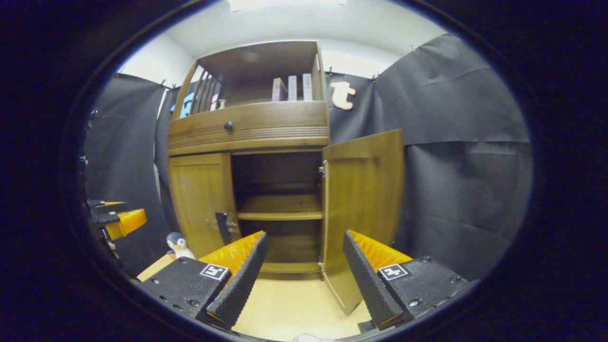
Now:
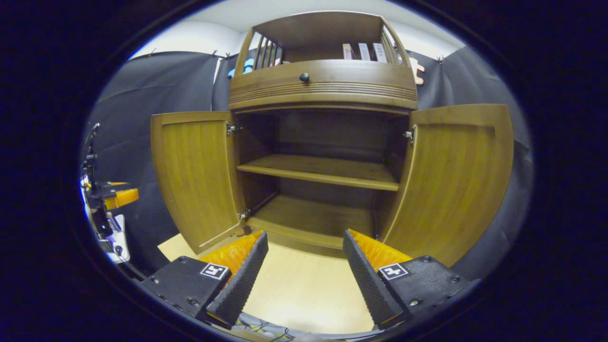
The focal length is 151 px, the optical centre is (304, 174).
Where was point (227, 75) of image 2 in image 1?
[170, 110]
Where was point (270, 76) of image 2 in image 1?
[200, 124]
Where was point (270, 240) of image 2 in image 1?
hidden
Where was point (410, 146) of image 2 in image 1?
[323, 179]
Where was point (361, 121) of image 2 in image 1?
[288, 156]
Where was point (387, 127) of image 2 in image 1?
[314, 158]
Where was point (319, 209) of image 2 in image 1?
hidden
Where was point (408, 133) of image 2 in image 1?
[321, 168]
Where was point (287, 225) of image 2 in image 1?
hidden
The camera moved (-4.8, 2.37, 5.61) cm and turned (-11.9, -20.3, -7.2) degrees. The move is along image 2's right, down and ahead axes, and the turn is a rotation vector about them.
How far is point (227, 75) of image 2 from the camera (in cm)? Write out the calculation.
Same point in image 1: (170, 110)
Lens distortion: too large to triangulate
Depth ~ 67.8 cm
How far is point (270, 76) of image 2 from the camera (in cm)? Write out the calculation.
Same point in image 1: (200, 124)
Lens distortion: too large to triangulate
Depth ~ 30.4 cm
